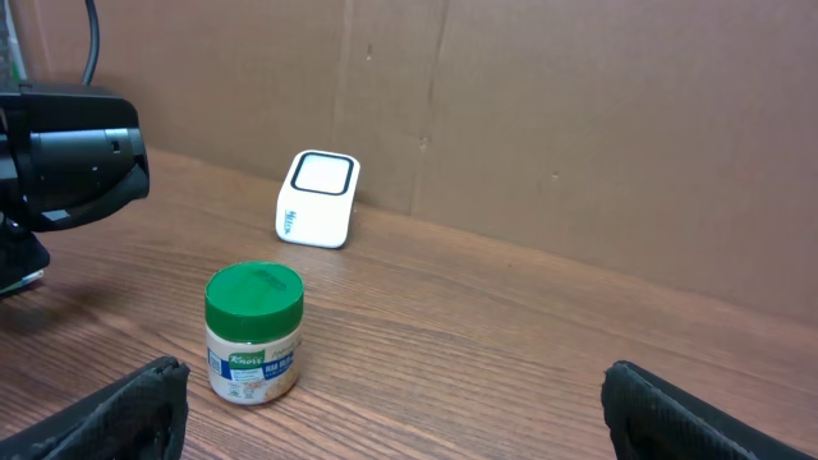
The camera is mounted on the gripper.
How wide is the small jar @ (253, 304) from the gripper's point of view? approximately 58 mm
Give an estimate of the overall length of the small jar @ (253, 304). approximately 98 mm
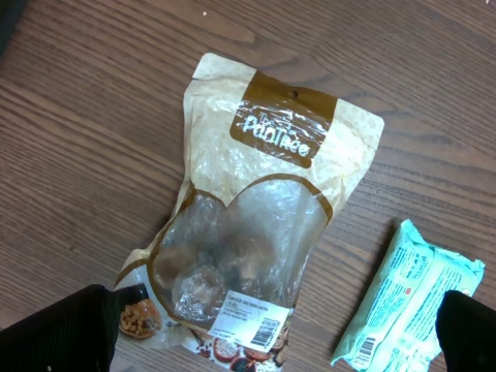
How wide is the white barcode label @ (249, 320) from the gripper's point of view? approximately 47 mm
